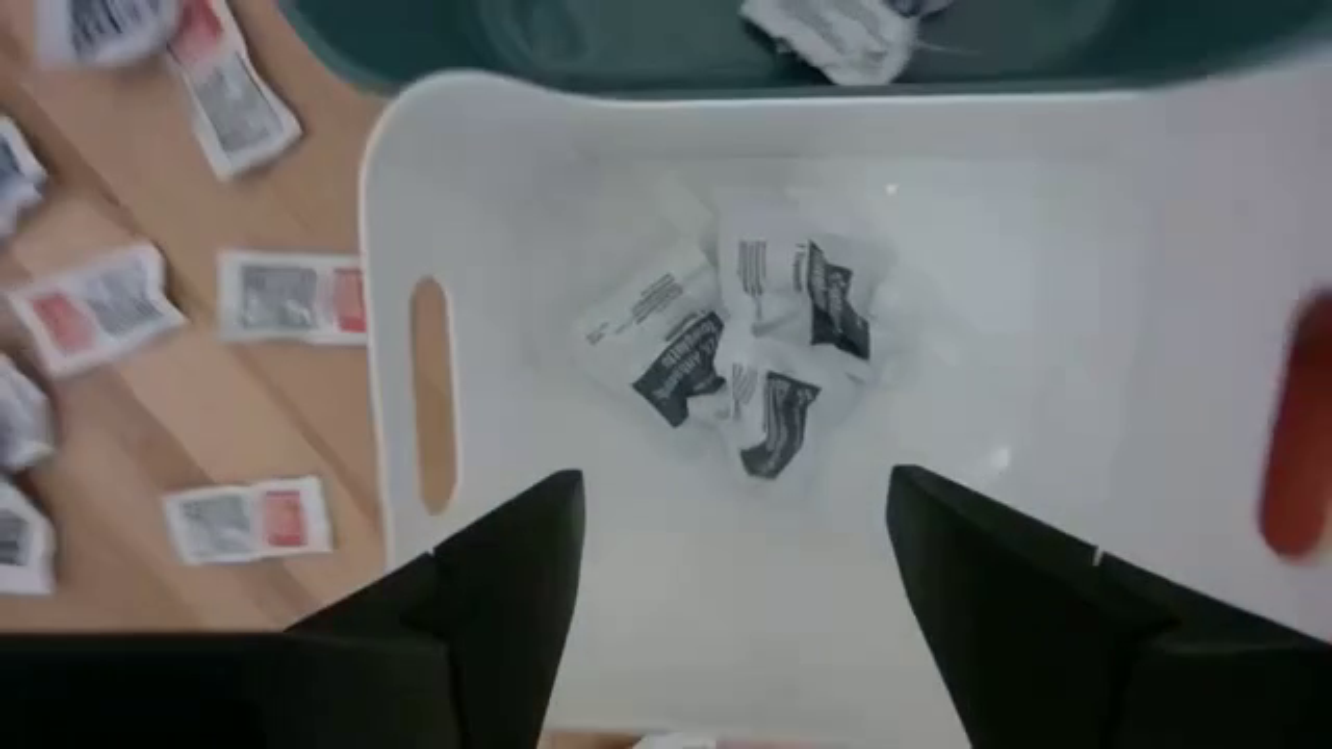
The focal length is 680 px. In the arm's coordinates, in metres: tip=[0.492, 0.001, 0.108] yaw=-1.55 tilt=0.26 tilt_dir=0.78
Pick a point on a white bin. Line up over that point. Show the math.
White bin: pixel (1104, 221)
Spot straight below the gripper: (760, 387)
Gap right in the picture ≈ 0.093 m
Gap up in the picture ≈ 0.047 m
Picture right, in the arm's axes = (cos(yaw), sin(yaw)) = (cos(-1.55), sin(-1.55)) = (0.021, -1.000)
Picture up, in the arm's axes = (-sin(yaw), cos(yaw)) = (1.000, 0.021)
Move = gap right × picture right + gap up × picture up = 0.093 × (0.021, -1.000) + 0.047 × (1.000, 0.021) = (0.049, -0.092) m
New position = tip + move = (0.492, 0.001) + (0.049, -0.092) = (0.541, -0.091) m
Length of the move = √(0.049² + (-0.092)²) = 0.104 m
Lined up before the move (within 0.02 m)? 0.104 ≥ 0.02, so no
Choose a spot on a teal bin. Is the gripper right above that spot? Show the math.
Teal bin: pixel (621, 48)
Spot straight below the gripper: (760, 387)
Gap right in the picture ≈ -0.043 m
Gap up in the picture ≈ 0.096 m
Picture right, in the arm's axes = (cos(yaw), sin(yaw)) = (cos(-1.55), sin(-1.55)) = (0.021, -1.000)
Picture up, in the arm's axes = (-sin(yaw), cos(yaw)) = (1.000, 0.021)
Move = gap right × picture right + gap up × picture up = -0.043 × (0.021, -1.000) + 0.096 × (1.000, 0.021) = (0.095, 0.045) m
New position = tip + move = (0.492, 0.001) + (0.095, 0.045) = (0.587, 0.046) m
Length of the move = √(0.095² + 0.045²) = 0.105 m
Lined up (within 0.02 m)? 0.105 ≥ 0.02, so no
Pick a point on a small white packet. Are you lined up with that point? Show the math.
Small white packet: pixel (261, 521)
Spot straight below the gripper: (760, 387)
Gap right in the picture ≈ -0.178 m
Gap up in the picture ≈ -0.057 m
Picture right, in the arm's axes = (cos(yaw), sin(yaw)) = (cos(-1.55), sin(-1.55)) = (0.021, -1.000)
Picture up, in the arm's axes = (-sin(yaw), cos(yaw)) = (1.000, 0.021)
Move = gap right × picture right + gap up × picture up = -0.178 × (0.021, -1.000) + (-0.057) × (1.000, 0.021) = (-0.061, 0.177) m
New position = tip + move = (0.492, 0.001) + (-0.061, 0.177) = (0.431, 0.178) m
Length of the move = √((-0.061)² + 0.177²) = 0.187 m
Lined up (within 0.02 m)? 0.187 ≥ 0.02, so no
